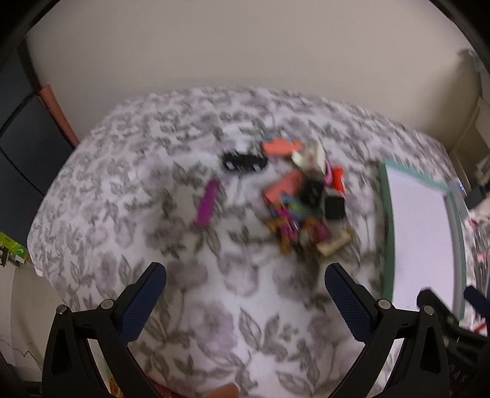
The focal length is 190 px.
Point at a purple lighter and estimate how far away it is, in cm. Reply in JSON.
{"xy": [206, 206], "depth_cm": 27.9}
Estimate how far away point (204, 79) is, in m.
0.497
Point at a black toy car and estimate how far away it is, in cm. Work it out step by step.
Position in the image: (233, 160)
Edges: (222, 161), (267, 161)
Apparent size = 267 - 222 = 45 px
Actual size: about 7.4 cm
Distance from the camera = focal length * actual size / apparent size = 190 * 7.4 / 45 = 31.2 cm
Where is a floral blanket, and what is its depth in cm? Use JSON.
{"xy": [245, 314], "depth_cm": 20.8}
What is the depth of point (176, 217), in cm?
28.3
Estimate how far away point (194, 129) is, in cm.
39.4
